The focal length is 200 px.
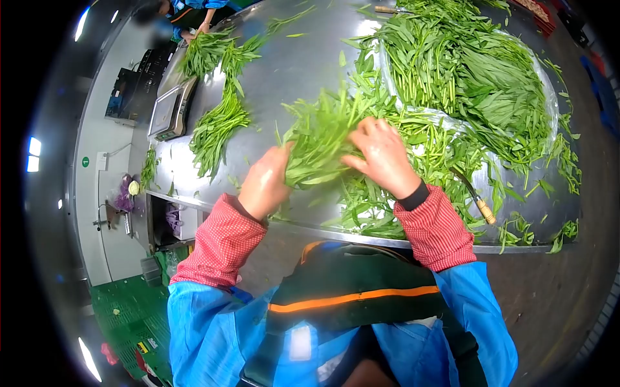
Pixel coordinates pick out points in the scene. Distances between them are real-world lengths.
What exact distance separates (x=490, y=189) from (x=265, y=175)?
54.5cm

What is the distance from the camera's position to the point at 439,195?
0.281m

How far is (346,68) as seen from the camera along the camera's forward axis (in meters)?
0.536

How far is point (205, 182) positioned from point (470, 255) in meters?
0.927

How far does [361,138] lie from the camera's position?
31.9cm

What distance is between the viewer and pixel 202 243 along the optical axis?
27.3cm

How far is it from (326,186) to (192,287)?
42.2 centimetres

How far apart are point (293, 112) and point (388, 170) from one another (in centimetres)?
23.0

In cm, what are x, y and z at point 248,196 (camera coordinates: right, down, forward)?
(-13.6, 0.7, 30.4)

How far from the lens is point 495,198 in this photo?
40.2cm

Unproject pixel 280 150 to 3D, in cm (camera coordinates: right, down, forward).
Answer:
(-8.6, -6.9, 31.8)

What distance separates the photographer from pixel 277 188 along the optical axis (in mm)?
315

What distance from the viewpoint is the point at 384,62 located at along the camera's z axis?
459 mm

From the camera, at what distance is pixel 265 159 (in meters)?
0.312

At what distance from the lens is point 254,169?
309 mm

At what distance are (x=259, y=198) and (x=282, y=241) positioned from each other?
1.348 metres

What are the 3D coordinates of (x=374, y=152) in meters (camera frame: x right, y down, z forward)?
(0.067, -0.063, 0.307)
